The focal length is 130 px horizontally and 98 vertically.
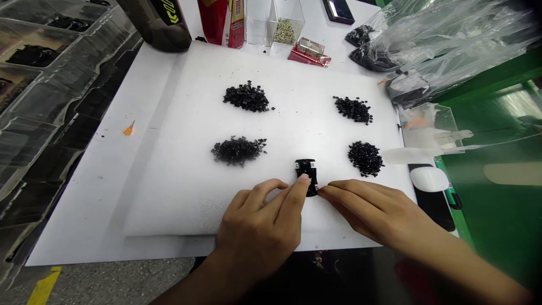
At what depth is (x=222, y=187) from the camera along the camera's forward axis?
173 millimetres

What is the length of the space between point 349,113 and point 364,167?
0.131 m

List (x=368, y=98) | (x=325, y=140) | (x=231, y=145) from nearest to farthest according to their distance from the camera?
(x=231, y=145), (x=325, y=140), (x=368, y=98)

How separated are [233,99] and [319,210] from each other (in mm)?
251

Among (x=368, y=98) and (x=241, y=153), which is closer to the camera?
(x=241, y=153)

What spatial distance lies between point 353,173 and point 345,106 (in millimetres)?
162

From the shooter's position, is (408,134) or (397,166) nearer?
(397,166)

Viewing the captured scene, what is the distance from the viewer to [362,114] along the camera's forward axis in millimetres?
247

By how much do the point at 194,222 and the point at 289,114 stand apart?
244 mm

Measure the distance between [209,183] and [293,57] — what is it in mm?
362

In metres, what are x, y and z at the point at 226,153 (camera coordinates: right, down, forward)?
(-0.054, 0.003, 0.178)

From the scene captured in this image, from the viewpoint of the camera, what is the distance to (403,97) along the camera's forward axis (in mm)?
271

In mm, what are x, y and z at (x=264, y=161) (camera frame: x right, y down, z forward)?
(-3, 19, 192)

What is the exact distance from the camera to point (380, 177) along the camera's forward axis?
0.723 ft

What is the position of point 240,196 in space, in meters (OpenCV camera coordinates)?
(-0.031, 0.069, 0.153)

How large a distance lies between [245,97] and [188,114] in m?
0.090

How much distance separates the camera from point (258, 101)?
0.210 meters

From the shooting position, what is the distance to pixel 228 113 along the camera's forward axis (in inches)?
8.06

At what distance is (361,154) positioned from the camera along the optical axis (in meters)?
0.218

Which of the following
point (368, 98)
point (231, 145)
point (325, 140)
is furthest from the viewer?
point (368, 98)

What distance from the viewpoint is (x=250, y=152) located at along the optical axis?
18.5 centimetres

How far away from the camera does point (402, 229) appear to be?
116 millimetres
